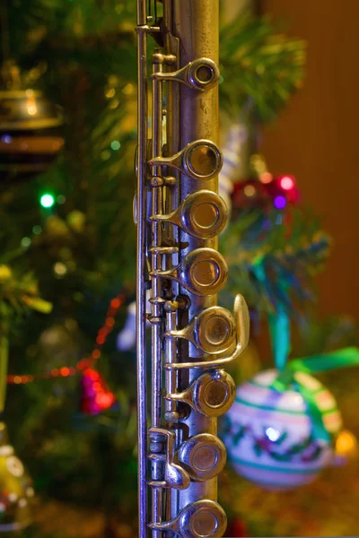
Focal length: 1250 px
Query: Estimate how far from the lens the painted ball ornament at (281, 430) is. Use cm.
Result: 71.1
Query: How far is the flute lever at (240, 342) from me, looking through this camera? Use cm.
Result: 52.4
Query: I'm trying to tell which is farther from the camera, the red ornament at (266, 192) or point (195, 0).
Result: red ornament at (266, 192)
Query: Can you tell how far point (205, 390) is from the camera? Use cm.
Result: 51.8
Query: Is point (31, 158) less than 80 cm out from the lens? True or false?
Result: True.
Query: The painted ball ornament at (281, 430) to the flute lever at (240, 342), how far? Use cm.
Result: 19.9
Query: How far off is the red ornament at (266, 192) from point (31, 158)? Use cm.
Result: 15.4
